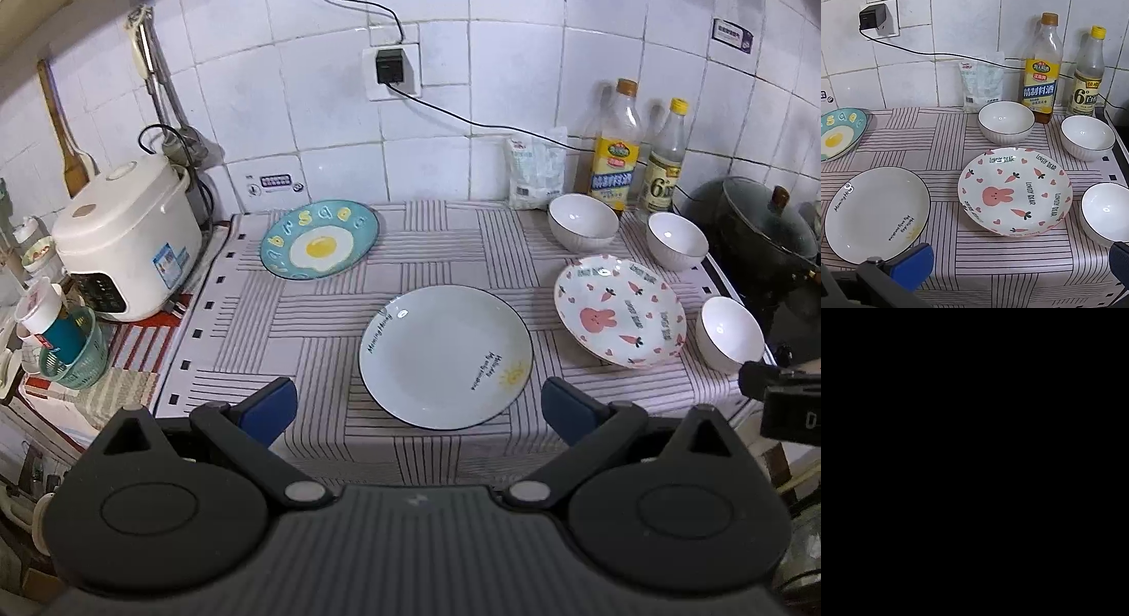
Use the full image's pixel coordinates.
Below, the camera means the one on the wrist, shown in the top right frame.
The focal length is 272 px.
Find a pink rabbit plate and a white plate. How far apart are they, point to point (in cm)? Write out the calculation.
Pink rabbit plate: at (1014, 190), depth ≈ 49.3 cm
White plate: at (877, 214), depth ≈ 43.0 cm
Gap across the image ≈ 24.4 cm
Depth gap = 49.3 - 43.0 = 6.3 cm
Distance = sqrt(gap across the image^2 + depth gap^2) = sqrt(24.4^2 + 6.3^2) = 25.2 cm
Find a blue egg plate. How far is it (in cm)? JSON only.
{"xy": [832, 139], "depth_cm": 56.8}
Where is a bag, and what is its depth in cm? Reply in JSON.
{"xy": [982, 81], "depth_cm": 57.3}
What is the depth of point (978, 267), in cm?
38.5
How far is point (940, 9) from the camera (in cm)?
48.2
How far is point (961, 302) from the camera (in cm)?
44.7
